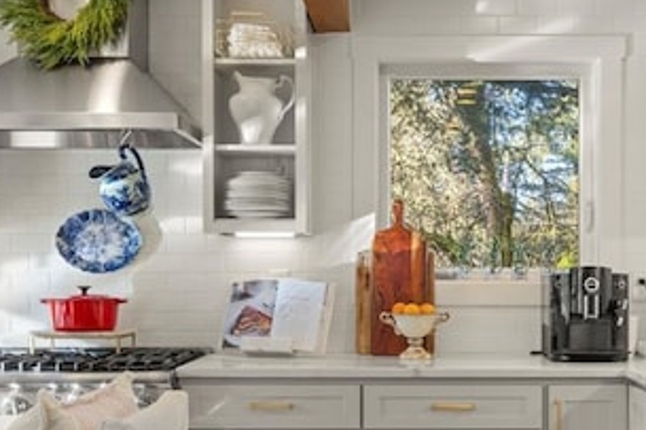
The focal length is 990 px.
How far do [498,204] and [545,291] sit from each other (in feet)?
1.31

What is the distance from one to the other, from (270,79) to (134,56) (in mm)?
497

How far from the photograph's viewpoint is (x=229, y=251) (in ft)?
12.7

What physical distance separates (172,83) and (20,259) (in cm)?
90

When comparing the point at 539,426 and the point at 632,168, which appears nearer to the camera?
the point at 539,426

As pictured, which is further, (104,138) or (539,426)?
(104,138)

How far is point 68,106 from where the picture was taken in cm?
356

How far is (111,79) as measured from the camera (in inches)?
143

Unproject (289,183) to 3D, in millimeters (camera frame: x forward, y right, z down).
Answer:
(3718, -123, -115)

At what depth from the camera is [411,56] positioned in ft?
12.7

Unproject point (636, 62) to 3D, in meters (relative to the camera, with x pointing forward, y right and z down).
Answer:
(3.79, 1.21, -0.59)

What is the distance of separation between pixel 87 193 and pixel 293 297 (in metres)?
0.91

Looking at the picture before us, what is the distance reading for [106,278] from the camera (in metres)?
3.91

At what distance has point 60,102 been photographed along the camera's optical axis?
3.57 m

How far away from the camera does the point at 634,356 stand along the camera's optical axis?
11.5 ft

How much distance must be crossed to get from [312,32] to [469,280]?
1.13 m

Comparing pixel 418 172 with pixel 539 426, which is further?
pixel 418 172

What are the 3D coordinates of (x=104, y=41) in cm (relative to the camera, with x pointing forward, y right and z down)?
(369, -78, -62)

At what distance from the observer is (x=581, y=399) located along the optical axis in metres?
3.13

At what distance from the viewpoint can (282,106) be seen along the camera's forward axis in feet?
12.4

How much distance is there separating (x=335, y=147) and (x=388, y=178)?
0.25 meters
